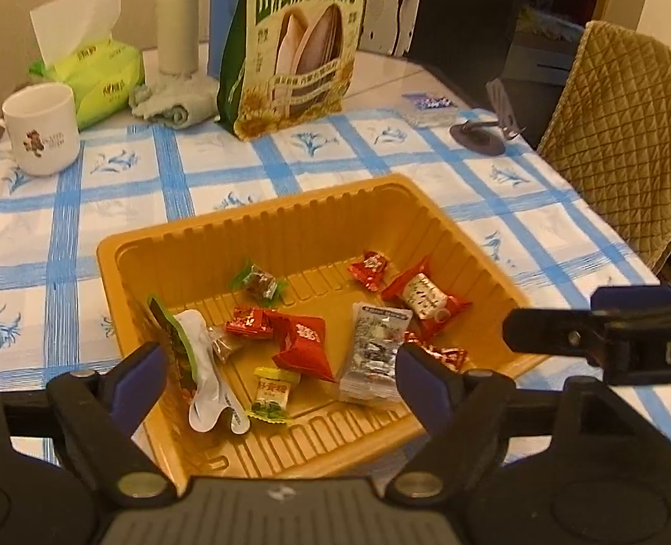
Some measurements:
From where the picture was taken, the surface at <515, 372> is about 11.4 inches away.
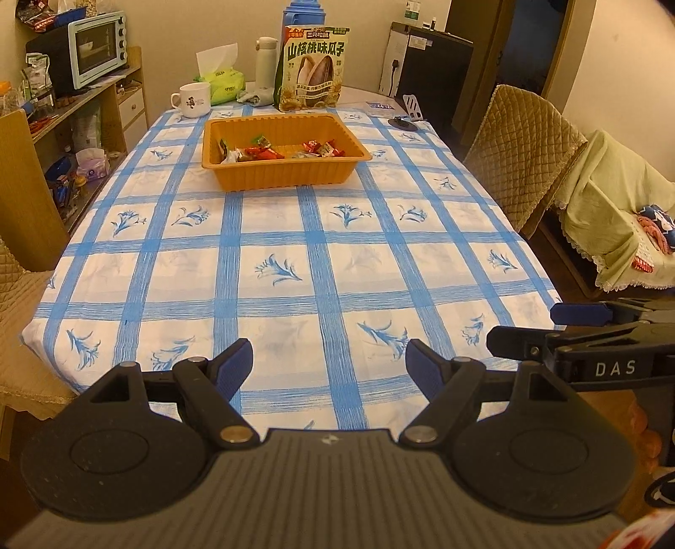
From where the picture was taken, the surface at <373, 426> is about 10.7 inches away.
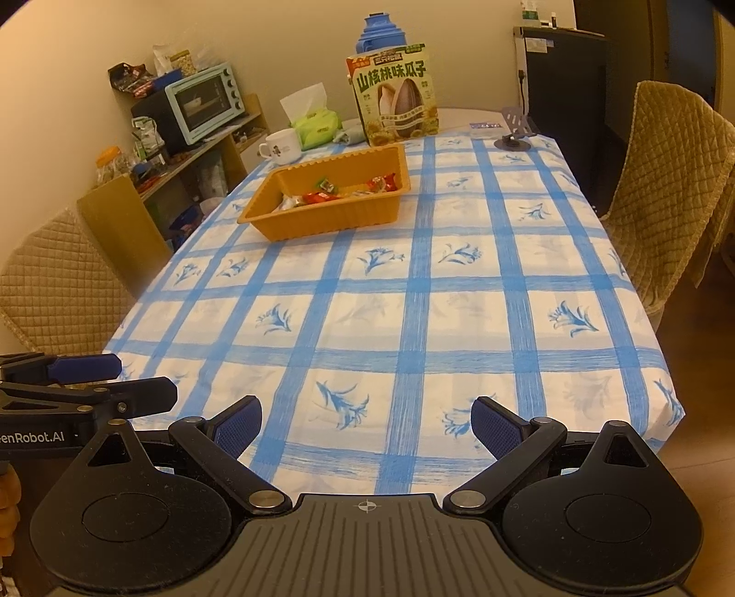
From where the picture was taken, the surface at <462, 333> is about 14.0 inches away.
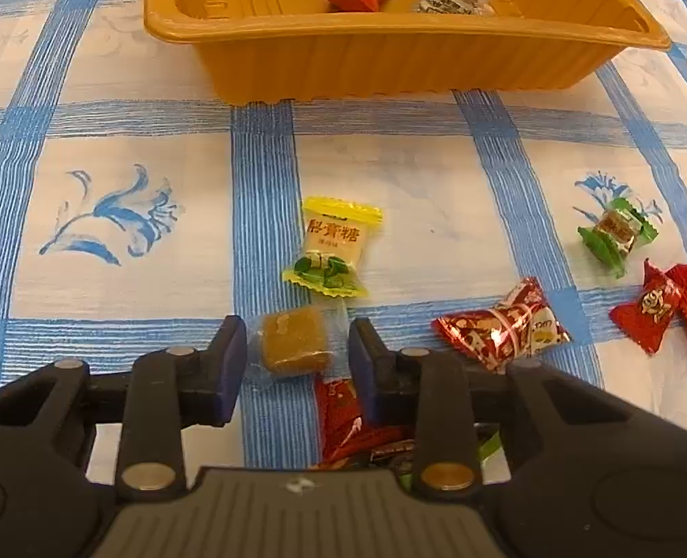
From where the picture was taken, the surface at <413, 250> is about 8.3 inches away.
